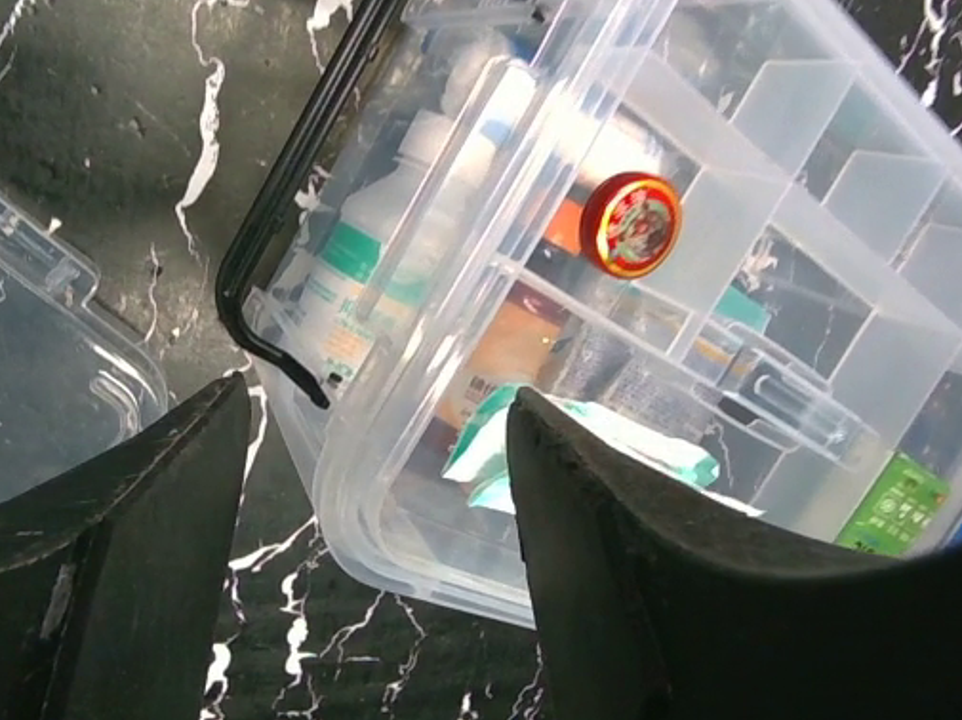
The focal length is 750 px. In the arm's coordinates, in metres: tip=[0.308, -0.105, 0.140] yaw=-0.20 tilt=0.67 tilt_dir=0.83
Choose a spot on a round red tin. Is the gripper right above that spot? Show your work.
Round red tin: pixel (631, 223)
Spot straight below the gripper: (366, 387)
Error right in the image ≈ 0.071 m
Error up in the image ≈ 0.027 m
Image right, in the arm's axes = (cos(yaw), sin(yaw)) = (cos(-0.20), sin(-0.20)) = (0.980, -0.199)
Image up, in the arm's axes = (-sin(yaw), cos(yaw)) = (0.199, 0.980)
Move = error right · image right + error up · image up = 0.071 · (0.980, -0.199) + 0.027 · (0.199, 0.980) = (0.075, 0.012) m
Goal = tip + move = (0.308, -0.105) + (0.075, 0.012) = (0.383, -0.093) m
Distance to move = √(0.075² + 0.012²) = 0.076 m
Lined up (within 0.02 m)? 0.076 ≥ 0.02, so no
